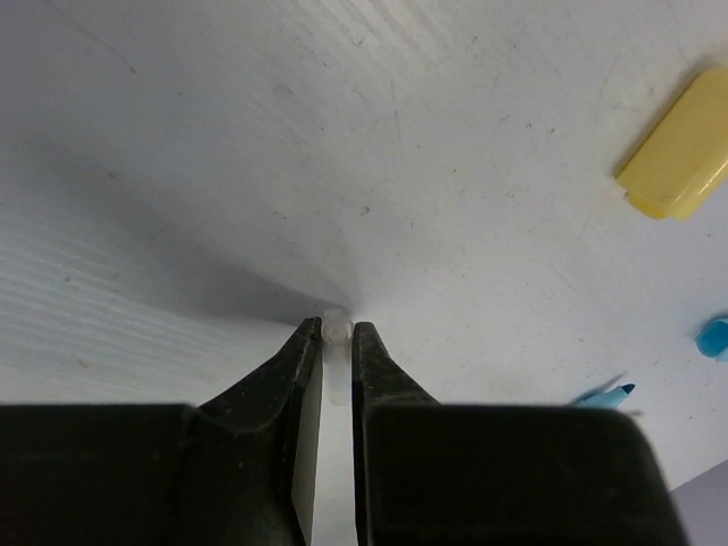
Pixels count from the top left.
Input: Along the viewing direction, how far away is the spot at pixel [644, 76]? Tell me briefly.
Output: Roughly 12.4cm.
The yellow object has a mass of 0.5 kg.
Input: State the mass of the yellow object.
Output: 0.5 kg
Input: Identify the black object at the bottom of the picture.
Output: It is a robot-style gripper with two jaws.
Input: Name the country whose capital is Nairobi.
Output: Nairobi is the capital of Kenya.
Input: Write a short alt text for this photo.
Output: A black gripper holds a small whitish object above a scuffed white surface, with yellow and blue items at the right.
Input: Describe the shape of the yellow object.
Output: It is a chunky, roughly rectangular block with rounded edges and a small protruding end.
